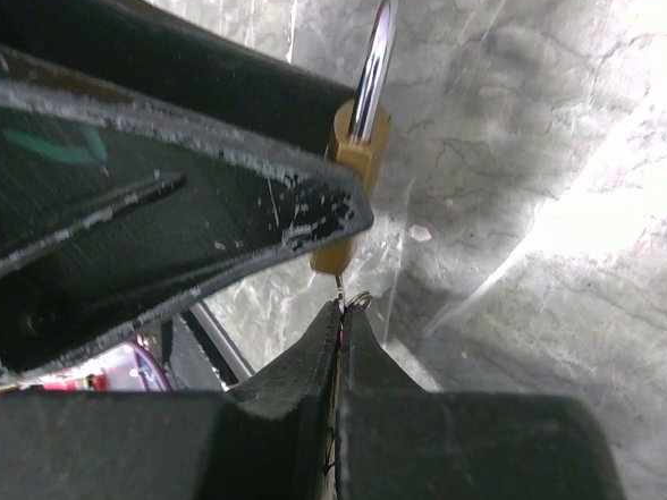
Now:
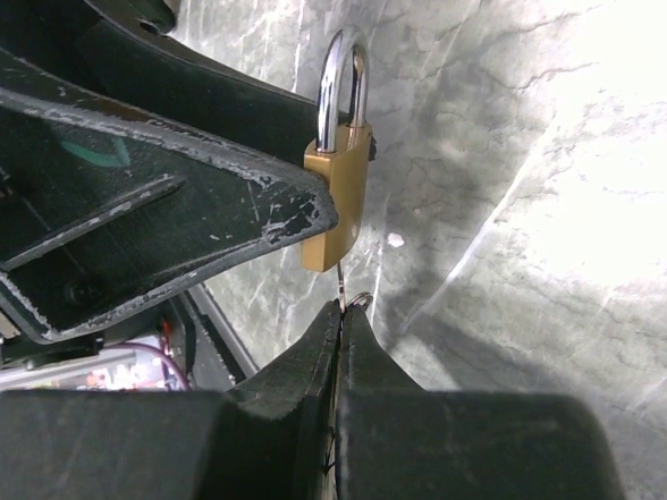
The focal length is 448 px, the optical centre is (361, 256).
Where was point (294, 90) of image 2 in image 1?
[290, 56]
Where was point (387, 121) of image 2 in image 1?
[412, 95]
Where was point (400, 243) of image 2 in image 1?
[427, 237]
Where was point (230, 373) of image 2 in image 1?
[213, 365]
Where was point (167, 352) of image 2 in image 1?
[141, 341]
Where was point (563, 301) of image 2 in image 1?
[644, 314]
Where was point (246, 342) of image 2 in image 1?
[232, 334]
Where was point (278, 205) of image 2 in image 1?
[305, 207]
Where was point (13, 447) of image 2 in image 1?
on the gripper
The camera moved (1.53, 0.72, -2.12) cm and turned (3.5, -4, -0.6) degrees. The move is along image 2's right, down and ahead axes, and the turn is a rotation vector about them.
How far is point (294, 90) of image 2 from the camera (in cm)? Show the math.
In image 1: (290, 56)
Lens distortion: small
Without the rotation = (290, 56) rotated by (-3.5, 4, 0.6) degrees = (325, 89)
Parallax in x = 325 - 294 = 31 px
Pixels from centre = 325 - 361 = -36 px
Depth = (focal length × move right - pixels from centre × move ahead) / parallax = (448 × 1.53 - (-36) × (-2.12)) / 31 = (685.44 - 76.32) / 31 = 609.12 / 31 = 19.6 cm
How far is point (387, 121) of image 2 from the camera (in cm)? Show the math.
In image 1: (412, 95)
Lens distortion: small
Without the rotation = (412, 95) rotated by (-3.5, 4, 0.6) degrees = (444, 124)
Parallax in x = 444 - 387 = 57 px
Pixels from centre = 444 - 361 = 83 px
Depth = (focal length × move right - pixels from centre × move ahead) / parallax = (448 × 1.53 - 83 × (-2.12)) / 57 = (685.44 - (-175.96)) / 57 = 861.4 / 57 = 15.1 cm
